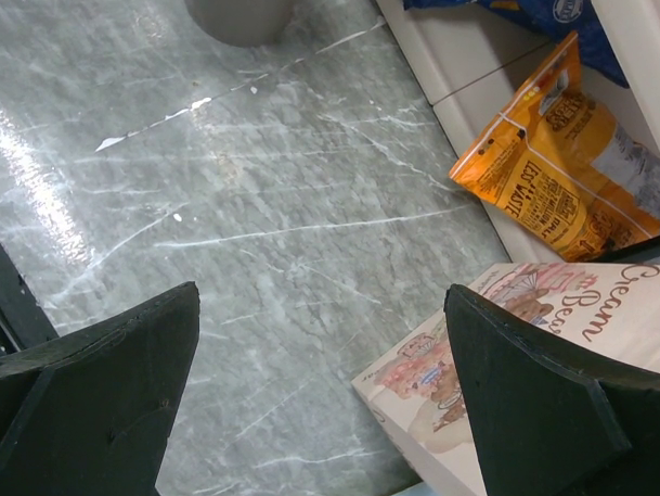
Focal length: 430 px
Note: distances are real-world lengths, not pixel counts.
| range point [218, 149] to point [436, 350] | 272 mm |
| depth to point [228, 424] | 399 mm |
| closer one (point [566, 446], point [341, 204]) | Point [566, 446] |
| point [0, 98] depth estimate | 358 mm |
| direct distance point [566, 446]–point [228, 424] | 378 mm |
| camera depth of point [436, 350] | 379 mm |
| point [218, 149] depth value | 402 mm |
